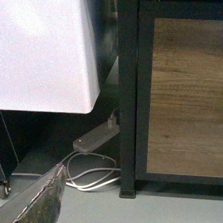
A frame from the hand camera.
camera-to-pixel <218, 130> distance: 53.8 cm
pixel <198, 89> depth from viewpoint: 49.7 cm
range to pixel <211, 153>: 57.8 cm
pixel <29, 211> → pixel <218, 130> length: 54.4 cm
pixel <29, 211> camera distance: 7.3 cm
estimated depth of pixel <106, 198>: 73.9 cm
